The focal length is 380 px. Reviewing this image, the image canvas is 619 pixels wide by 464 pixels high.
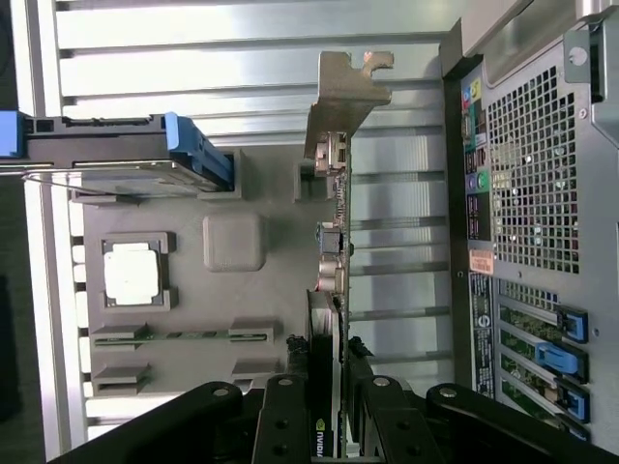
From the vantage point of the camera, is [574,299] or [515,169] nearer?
[574,299]

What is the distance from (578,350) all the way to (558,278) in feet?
0.12

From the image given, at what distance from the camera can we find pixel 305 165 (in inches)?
11.25

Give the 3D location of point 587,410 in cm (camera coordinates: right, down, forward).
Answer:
(14.0, 8.7, 18.9)

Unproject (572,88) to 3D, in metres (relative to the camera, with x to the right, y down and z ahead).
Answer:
(0.132, -0.074, 0.189)

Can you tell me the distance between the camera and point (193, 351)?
0.32 m

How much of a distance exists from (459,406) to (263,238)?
4.67 inches

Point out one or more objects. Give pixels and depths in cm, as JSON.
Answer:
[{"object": "gpu", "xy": [334, 242], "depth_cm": 14.7}]

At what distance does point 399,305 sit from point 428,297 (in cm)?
2.7

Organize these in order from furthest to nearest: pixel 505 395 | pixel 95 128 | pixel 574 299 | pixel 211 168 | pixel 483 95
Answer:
pixel 505 395 → pixel 483 95 → pixel 211 168 → pixel 574 299 → pixel 95 128

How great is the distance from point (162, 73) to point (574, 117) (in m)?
0.30

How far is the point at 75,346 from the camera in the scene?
329mm

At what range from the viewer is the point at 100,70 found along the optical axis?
0.32m

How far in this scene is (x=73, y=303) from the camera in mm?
327

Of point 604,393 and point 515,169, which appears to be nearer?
point 604,393

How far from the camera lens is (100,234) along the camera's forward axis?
315 mm

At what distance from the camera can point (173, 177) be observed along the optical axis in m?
0.21

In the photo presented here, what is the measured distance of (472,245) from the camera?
30.9 cm
